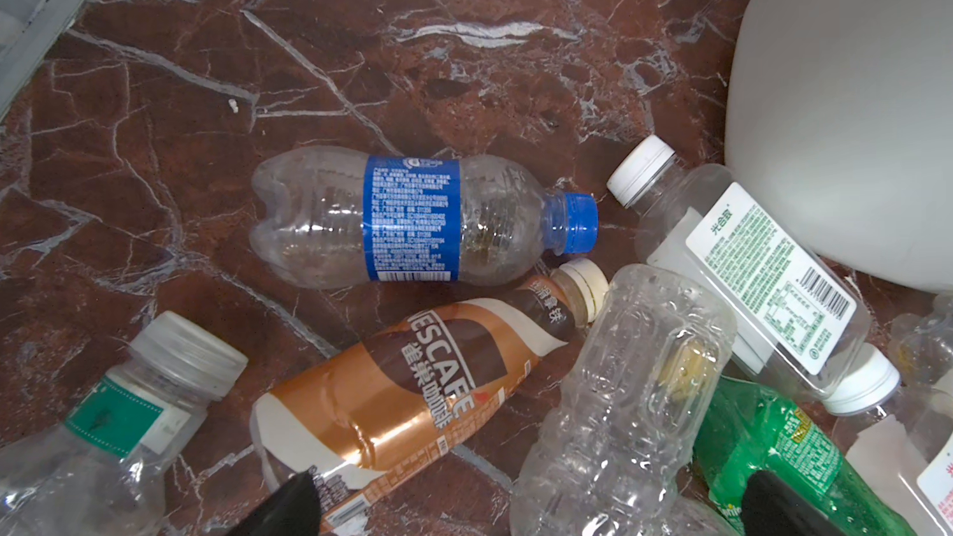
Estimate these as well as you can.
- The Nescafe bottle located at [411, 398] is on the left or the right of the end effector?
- left
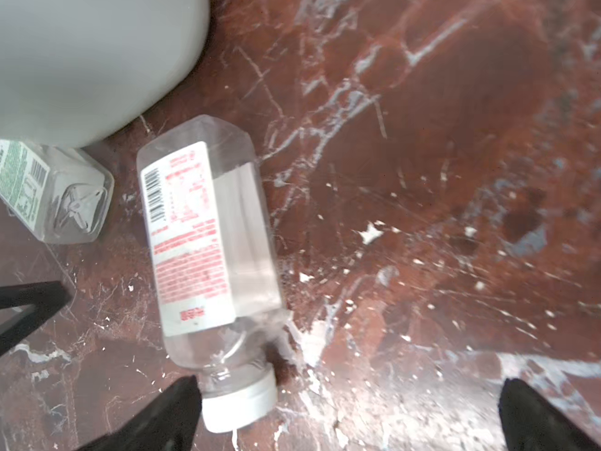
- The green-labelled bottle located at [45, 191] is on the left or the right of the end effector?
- left
